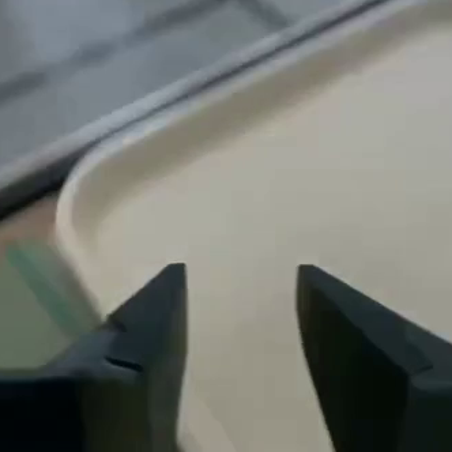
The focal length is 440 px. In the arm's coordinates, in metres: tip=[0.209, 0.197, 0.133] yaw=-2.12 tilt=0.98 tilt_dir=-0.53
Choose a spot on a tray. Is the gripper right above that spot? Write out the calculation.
Tray: at (417, 158)
Going straight down, the gripper lands at: (241, 415)
Offset right in the picture ≈ 0.140 m
Offset up in the picture ≈ 0.178 m
Picture right, in the arm's axes = (cos(yaw), sin(yaw)) = (cos(-2.12), sin(-2.12)) = (-0.522, -0.853)
Picture up, in the arm's axes = (-sin(yaw), cos(yaw)) = (0.853, -0.522)
Move = offset right × picture right + offset up × picture up = 0.140 × (-0.522, -0.853) + 0.178 × (0.853, -0.522) = (0.079, -0.212) m
New position = tip + move = (0.209, 0.197) + (0.079, -0.212) = (0.288, -0.015) m
Distance to move = √(0.079² + (-0.212)²) = 0.226 m
Lined up (within 0.02 m)? 0.226 ≥ 0.02, so no
